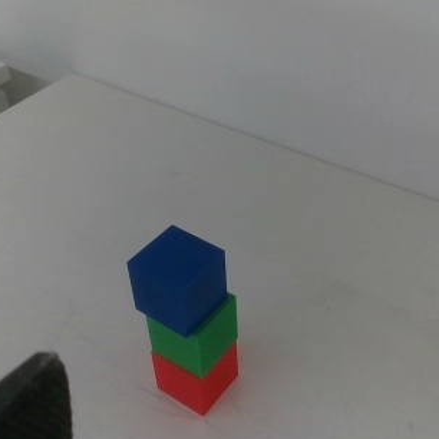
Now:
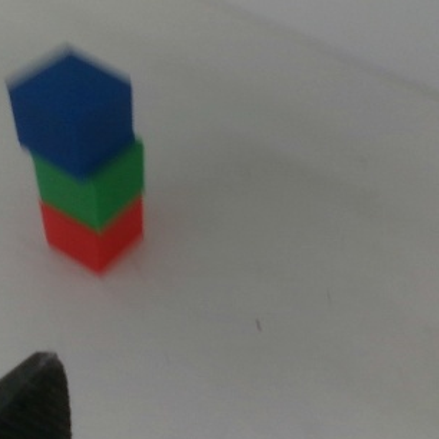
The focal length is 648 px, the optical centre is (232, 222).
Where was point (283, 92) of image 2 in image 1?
[355, 229]
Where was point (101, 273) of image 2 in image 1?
[205, 414]
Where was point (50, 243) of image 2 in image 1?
[161, 389]
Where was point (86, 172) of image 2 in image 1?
[191, 331]
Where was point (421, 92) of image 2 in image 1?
out of view
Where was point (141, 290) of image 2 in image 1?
[241, 428]
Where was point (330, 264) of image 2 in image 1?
[413, 394]
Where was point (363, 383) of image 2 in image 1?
out of view
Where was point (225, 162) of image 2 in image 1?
[308, 300]
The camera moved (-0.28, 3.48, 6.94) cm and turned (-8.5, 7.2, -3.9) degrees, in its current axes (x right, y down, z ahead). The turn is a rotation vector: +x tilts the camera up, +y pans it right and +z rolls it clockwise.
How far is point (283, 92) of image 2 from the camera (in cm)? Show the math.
In image 1: (355, 229)
Lens distortion: small
Without the rotation = (355, 229) rotated by (8.5, -7.2, 3.9) degrees = (275, 138)
Parallax in y = 138 - 92 = 46 px
Pixels from centre = 138 - 222 = -84 px
Depth = (focal length · move down - pixels from centre · move ahead) / parallax = (648 · 3.48 - (-84) · 6.94) / 46 = (2255.04 - (-582.96)) / 46 = 2838 / 46 = 61.7 cm
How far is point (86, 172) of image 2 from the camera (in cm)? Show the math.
In image 1: (191, 331)
Lens distortion: small
Without the rotation = (191, 331) rotated by (8.5, -7.2, 3.9) degrees = (105, 229)
Parallax in y = 229 - 172 = 57 px
Pixels from centre = 229 - 222 = 7 px
Depth = (focal length · move down - pixels from centre · move ahead) / parallax = (648 · 3.48 - 7 · 6.94) / 57 = (2255.04 - 48.58) / 57 = 2206.46 / 57 = 38.7 cm
